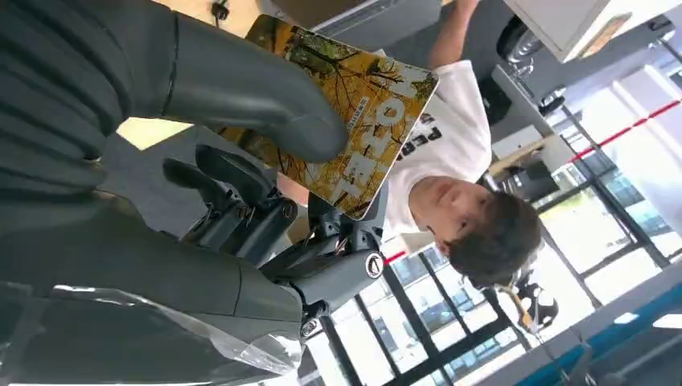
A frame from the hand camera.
- Tell me which of the surface at (609, 292) and the surface at (336, 32) is more distant from the lens.
= surface at (609, 292)
- How far is it from the surface at (397, 325) over to the surface at (605, 199) (meters)?
= 3.20
- What distance separates the surface at (397, 325) from the camera (meters)?
= 4.61
- Which is the more faraway one, the surface at (524, 146) or the surface at (605, 199)?
= surface at (605, 199)
- Kindly provide the distance between the surface at (524, 146) and the surface at (596, 255). [meters]
= 3.07
